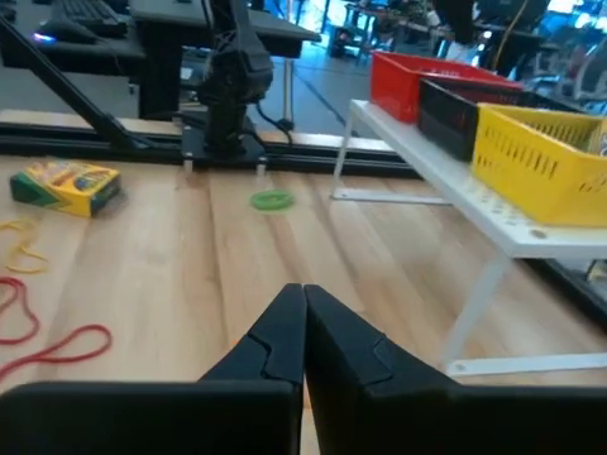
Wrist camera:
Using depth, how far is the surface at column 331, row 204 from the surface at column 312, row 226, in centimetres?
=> I'd say 8 cm.
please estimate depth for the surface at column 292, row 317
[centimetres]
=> The surface at column 292, row 317 sits about 8 cm away.
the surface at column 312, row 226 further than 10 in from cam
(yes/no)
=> Yes
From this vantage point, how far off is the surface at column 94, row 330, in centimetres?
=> It's roughly 31 cm from the lens.
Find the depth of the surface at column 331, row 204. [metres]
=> Estimated at 0.58 m.
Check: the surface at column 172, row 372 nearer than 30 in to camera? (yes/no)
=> Yes
